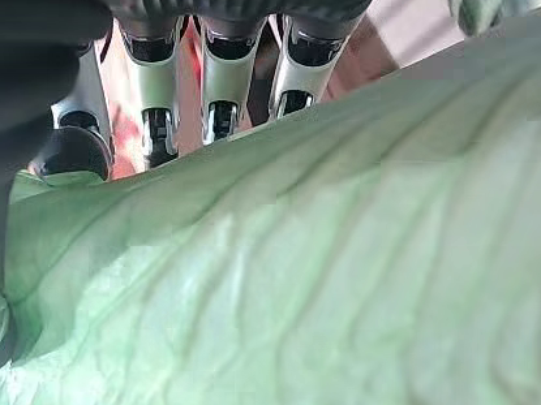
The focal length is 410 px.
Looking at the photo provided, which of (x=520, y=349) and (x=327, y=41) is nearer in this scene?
(x=520, y=349)

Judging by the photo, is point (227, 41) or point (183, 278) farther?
point (227, 41)

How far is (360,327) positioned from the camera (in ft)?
0.27

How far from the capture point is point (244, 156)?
0.09 meters

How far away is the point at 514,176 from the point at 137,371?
3.21 inches

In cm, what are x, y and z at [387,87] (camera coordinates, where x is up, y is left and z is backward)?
(2.3, -2.2, -9.2)

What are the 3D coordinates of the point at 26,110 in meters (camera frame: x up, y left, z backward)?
(0.014, 0.035, -0.057)

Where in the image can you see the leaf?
[318,305]

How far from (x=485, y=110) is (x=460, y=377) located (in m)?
0.05

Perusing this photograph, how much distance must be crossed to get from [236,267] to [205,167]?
2.4 cm

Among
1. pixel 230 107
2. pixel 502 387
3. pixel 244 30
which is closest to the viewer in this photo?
pixel 502 387

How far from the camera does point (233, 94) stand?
165 millimetres

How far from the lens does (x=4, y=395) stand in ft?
0.28

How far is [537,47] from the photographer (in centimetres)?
8.5

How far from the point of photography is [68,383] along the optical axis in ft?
0.29

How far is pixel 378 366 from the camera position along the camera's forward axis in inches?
3.22

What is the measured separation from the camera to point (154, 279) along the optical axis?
85 millimetres

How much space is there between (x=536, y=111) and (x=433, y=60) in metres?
0.02
